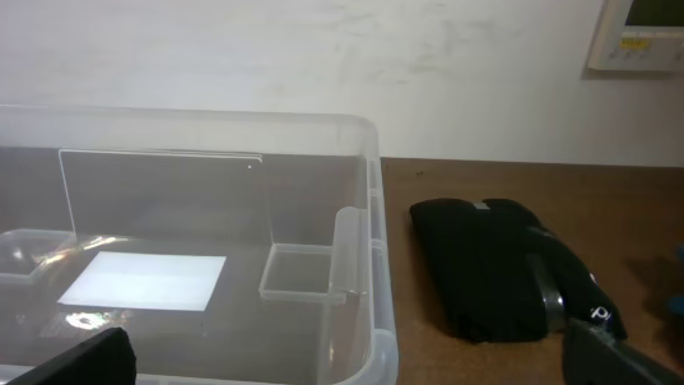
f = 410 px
Q: Does the camera see the control panel at (x=664, y=17) at a greater distance than the spot at pixel (x=236, y=161)?
A. Yes
B. No
A: A
Q: Which would the camera see as farther away: the spot at pixel (x=586, y=312) or the spot at pixel (x=409, y=195)?
A. the spot at pixel (x=586, y=312)
B. the spot at pixel (x=409, y=195)
A: B
Q: Distance of the spot at pixel (x=208, y=35) from the lens?
A. 1.11 meters
B. 0.28 meters
C. 0.56 meters
A: C
Q: Determine the distance from the spot at pixel (x=559, y=31) to the spot at pixel (x=236, y=161).
A. 0.46 meters
B. 0.84 meters
A: A
